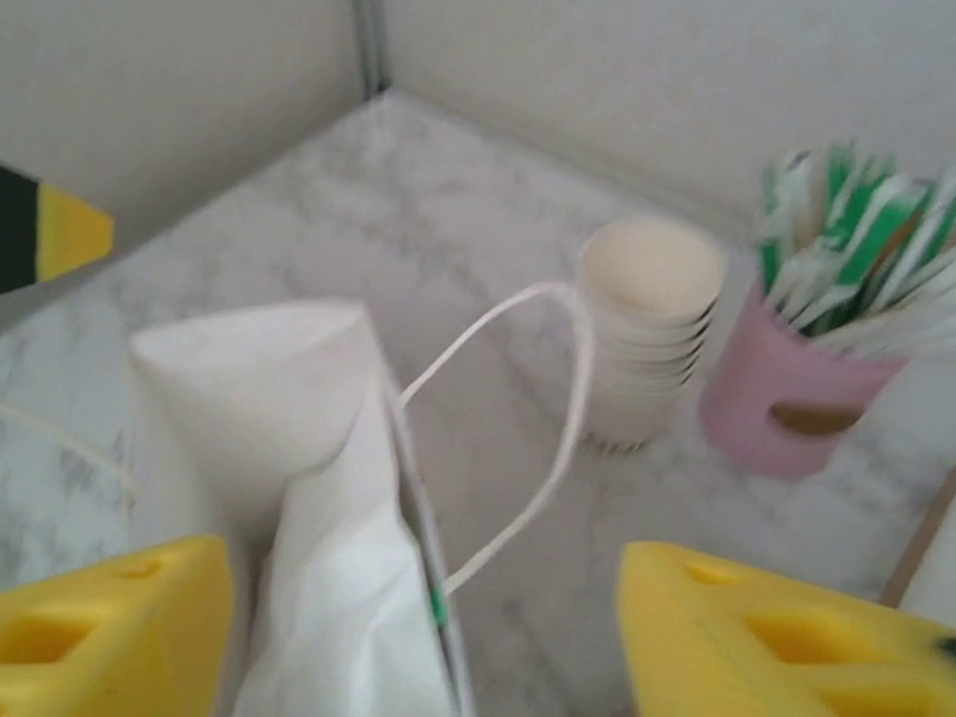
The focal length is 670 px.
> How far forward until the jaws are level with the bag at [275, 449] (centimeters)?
24.1 cm
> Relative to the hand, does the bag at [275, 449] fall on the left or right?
Left
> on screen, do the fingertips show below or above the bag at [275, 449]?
Below
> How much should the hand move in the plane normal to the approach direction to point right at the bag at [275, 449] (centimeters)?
Left: 8.5 cm, down: 16.4 cm
